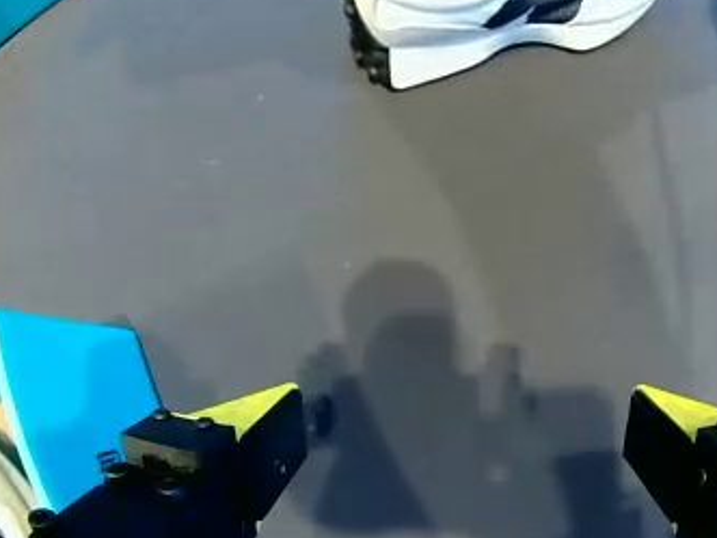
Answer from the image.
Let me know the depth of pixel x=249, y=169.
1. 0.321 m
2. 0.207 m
1
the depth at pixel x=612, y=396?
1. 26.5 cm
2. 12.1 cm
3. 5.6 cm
1
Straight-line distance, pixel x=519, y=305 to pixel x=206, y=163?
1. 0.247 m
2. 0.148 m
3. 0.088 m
1
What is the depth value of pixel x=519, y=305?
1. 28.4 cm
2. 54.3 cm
1
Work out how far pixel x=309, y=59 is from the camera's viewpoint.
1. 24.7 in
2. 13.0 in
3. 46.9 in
2
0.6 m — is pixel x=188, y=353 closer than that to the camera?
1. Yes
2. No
1
